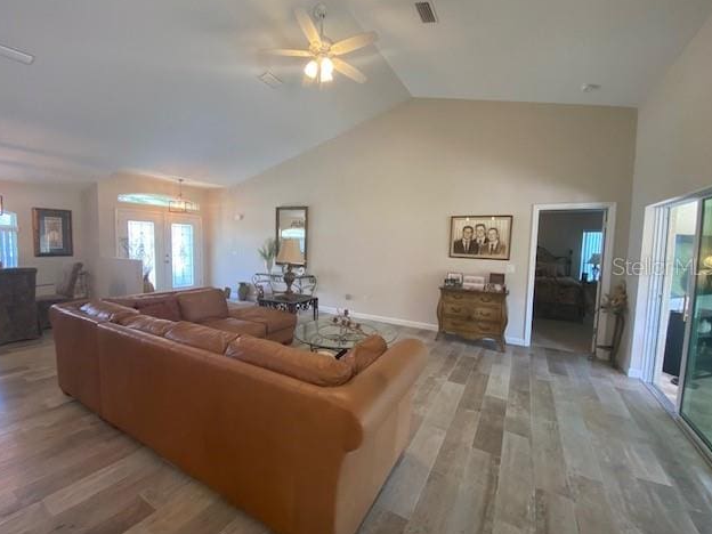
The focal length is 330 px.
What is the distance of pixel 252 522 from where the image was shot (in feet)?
5.69

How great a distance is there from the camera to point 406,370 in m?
1.76

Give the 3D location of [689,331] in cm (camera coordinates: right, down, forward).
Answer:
(288, 56, 284)

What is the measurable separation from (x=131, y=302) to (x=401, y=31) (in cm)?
393

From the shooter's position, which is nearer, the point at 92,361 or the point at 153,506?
the point at 153,506

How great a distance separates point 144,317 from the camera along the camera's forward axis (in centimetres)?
236

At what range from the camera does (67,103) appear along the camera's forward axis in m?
3.65

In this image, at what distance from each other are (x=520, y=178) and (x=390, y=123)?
2.29 metres

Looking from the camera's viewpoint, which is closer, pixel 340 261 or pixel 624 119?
pixel 624 119

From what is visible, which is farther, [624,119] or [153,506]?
[624,119]

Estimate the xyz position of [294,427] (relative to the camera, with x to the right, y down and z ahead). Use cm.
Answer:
(-27, 71, 146)

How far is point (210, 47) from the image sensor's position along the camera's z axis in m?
3.41

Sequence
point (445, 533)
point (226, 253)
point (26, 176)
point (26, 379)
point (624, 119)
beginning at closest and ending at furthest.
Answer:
point (445, 533) → point (26, 379) → point (624, 119) → point (26, 176) → point (226, 253)

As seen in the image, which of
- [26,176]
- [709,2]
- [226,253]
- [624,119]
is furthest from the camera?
[226,253]

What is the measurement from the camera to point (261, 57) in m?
3.74

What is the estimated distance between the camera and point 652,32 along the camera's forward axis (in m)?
2.75

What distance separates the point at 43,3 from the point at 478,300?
5.29 m

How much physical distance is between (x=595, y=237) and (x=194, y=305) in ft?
28.8

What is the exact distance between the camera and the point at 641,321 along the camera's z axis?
3.68 metres

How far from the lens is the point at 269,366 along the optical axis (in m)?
1.62

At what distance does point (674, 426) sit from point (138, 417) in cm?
421

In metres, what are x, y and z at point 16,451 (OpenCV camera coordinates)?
(-2.29, 1.24, 2.20)

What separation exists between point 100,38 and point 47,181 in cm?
416
